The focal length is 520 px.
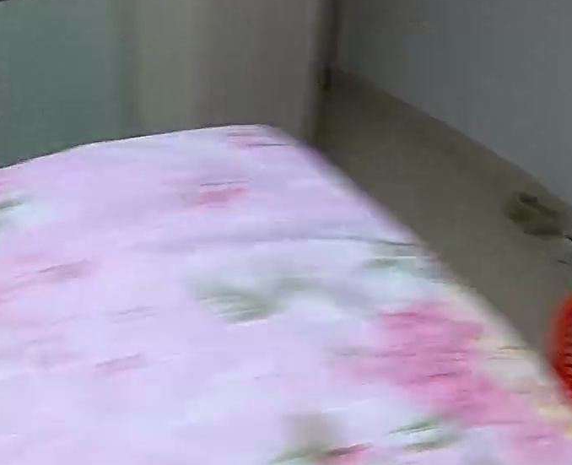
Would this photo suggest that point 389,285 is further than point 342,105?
No

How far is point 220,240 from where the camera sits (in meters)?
0.31

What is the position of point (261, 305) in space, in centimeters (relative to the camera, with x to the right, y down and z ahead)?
(-1.3, 3.8, 26.9)

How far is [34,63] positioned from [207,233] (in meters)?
0.87

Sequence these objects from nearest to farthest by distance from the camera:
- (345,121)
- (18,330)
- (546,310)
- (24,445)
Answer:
1. (24,445)
2. (18,330)
3. (546,310)
4. (345,121)

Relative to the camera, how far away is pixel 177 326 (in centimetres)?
24.9

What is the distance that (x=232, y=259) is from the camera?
0.964ft

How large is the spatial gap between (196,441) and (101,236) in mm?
145

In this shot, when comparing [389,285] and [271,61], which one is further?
[271,61]

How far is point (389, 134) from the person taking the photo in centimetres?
218.4

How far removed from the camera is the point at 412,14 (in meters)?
2.09

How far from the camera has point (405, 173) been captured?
191.5cm

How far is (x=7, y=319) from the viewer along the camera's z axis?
0.766 ft

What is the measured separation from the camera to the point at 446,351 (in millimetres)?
264

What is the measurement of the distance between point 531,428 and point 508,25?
77.46 inches

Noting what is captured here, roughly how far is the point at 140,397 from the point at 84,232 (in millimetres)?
122

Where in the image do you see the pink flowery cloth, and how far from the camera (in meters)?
(103, 346), 0.231 meters

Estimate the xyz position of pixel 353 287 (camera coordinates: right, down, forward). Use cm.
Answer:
(3.8, 3.0, 29.2)
